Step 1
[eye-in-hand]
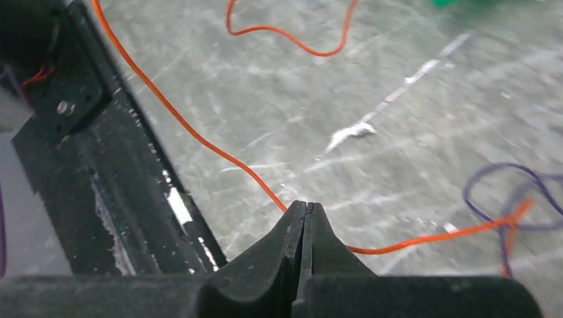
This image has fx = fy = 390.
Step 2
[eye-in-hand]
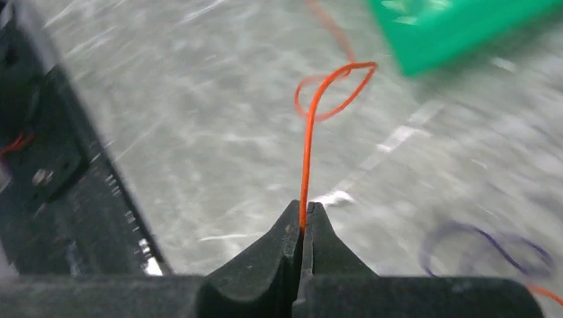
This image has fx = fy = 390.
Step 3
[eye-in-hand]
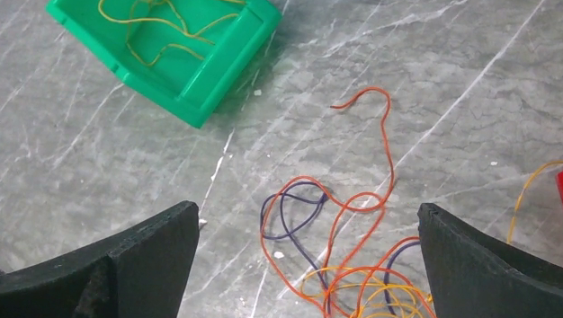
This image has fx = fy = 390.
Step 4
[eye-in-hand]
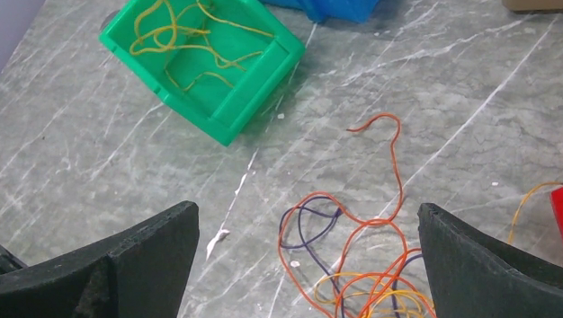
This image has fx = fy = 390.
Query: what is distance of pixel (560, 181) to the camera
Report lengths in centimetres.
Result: about 25.9 centimeters
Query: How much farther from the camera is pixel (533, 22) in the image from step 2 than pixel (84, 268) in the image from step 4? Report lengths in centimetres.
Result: 12.8 centimeters
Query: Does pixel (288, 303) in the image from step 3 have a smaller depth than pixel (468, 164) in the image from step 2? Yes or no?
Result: no
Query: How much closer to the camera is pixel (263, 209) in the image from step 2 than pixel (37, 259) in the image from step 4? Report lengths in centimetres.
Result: 20.5 centimeters
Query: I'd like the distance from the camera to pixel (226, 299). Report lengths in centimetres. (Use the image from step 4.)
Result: about 34.7 centimeters
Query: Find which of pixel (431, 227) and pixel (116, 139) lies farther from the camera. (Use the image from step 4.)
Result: pixel (116, 139)
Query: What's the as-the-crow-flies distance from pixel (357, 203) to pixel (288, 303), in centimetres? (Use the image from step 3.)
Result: about 9.1 centimeters
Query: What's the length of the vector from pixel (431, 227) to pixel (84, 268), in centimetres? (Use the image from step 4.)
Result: about 9.9 centimeters
